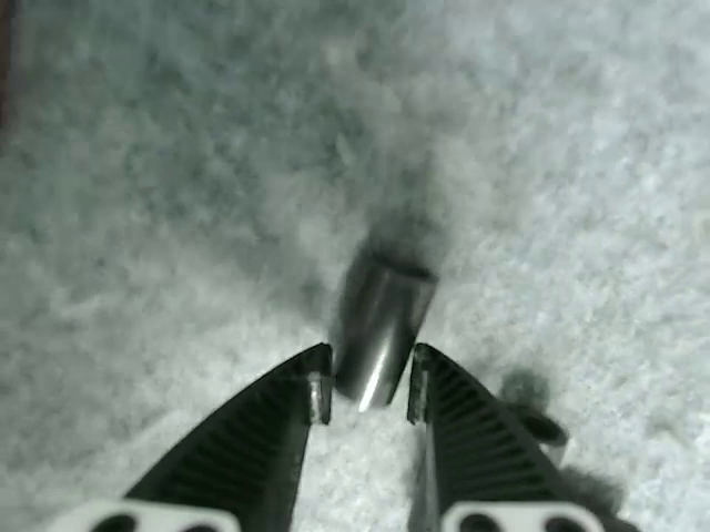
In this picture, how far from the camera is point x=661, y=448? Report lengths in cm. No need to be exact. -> about 15 cm
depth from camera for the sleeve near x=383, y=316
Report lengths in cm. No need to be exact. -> about 12 cm
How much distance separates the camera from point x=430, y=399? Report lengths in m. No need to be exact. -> about 0.11 m
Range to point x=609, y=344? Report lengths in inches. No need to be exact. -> about 6 in
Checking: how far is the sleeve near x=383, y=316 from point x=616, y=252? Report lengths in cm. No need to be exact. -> about 7 cm
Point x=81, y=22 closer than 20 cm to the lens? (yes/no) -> yes
